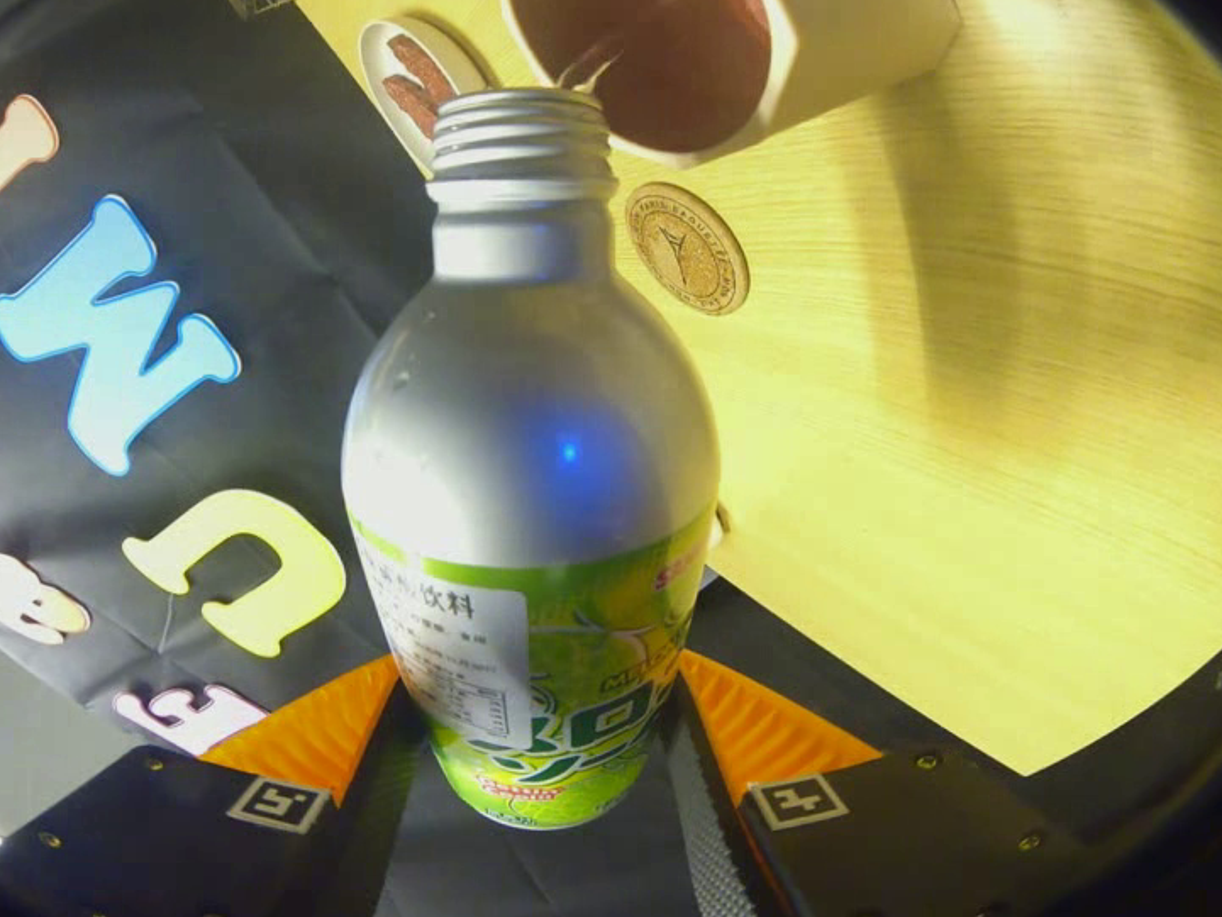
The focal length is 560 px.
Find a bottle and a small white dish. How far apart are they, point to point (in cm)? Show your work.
Bottle: pixel (533, 434), depth ≈ 7.2 cm
Small white dish: pixel (382, 65), depth ≈ 35.5 cm
Offset in the image plane ≈ 38.9 cm
Depth offset = 35.5 - 7.2 = 28.3 cm
Straight-line distance = √(offset in the image plane² + depth offset²) = √(38.9² + 28.3²) = 48.1 cm
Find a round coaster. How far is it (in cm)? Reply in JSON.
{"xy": [683, 234], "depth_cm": 30.6}
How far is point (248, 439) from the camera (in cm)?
68.0
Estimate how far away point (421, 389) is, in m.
0.075
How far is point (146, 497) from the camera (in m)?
0.655
